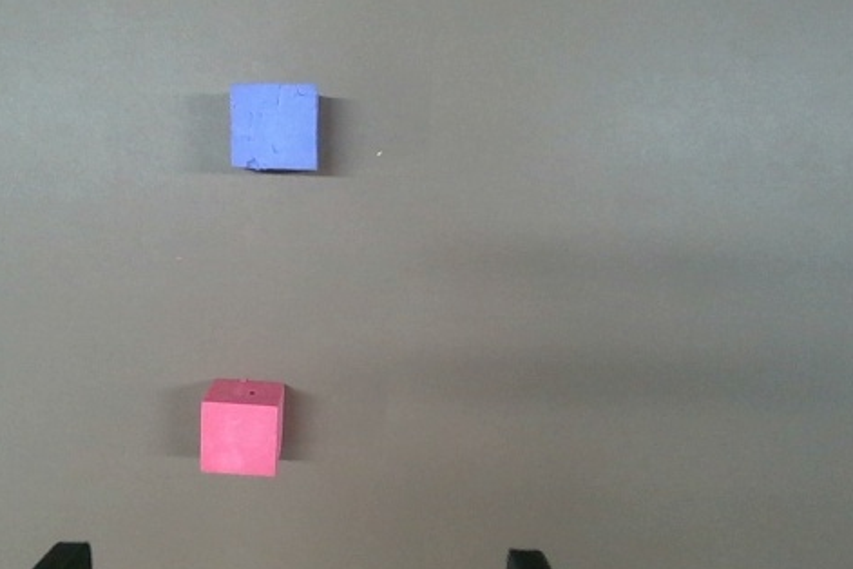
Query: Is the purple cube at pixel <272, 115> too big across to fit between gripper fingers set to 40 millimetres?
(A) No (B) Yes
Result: B
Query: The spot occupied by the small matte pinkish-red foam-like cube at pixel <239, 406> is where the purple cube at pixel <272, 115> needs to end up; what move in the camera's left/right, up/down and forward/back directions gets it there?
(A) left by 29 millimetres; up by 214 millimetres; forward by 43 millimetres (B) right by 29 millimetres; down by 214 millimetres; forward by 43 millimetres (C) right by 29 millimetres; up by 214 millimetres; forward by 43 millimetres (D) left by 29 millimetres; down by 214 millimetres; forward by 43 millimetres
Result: D
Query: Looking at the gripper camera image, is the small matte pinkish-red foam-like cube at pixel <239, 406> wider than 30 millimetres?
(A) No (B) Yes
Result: B
